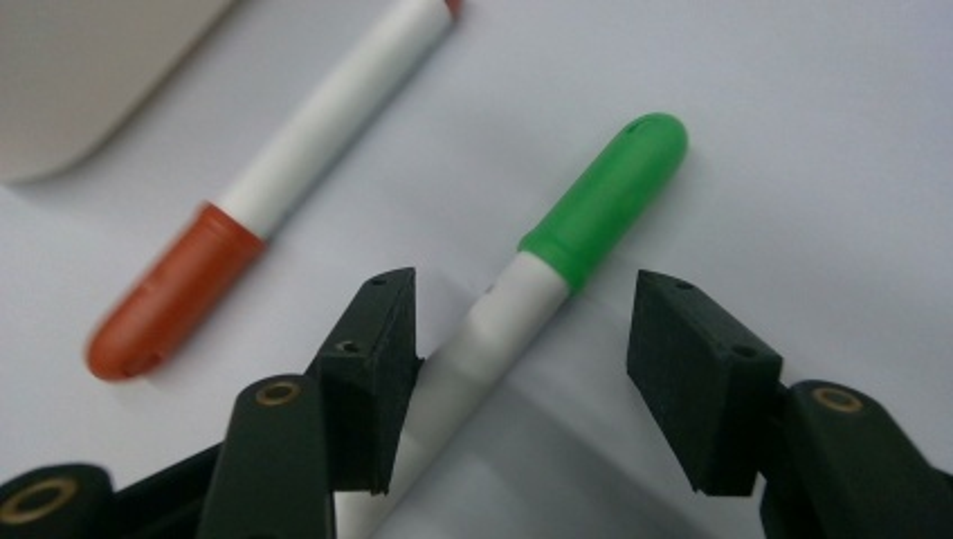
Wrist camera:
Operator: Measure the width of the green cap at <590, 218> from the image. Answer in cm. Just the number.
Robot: 1.5
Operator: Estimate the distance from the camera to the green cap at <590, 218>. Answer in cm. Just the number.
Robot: 10.6
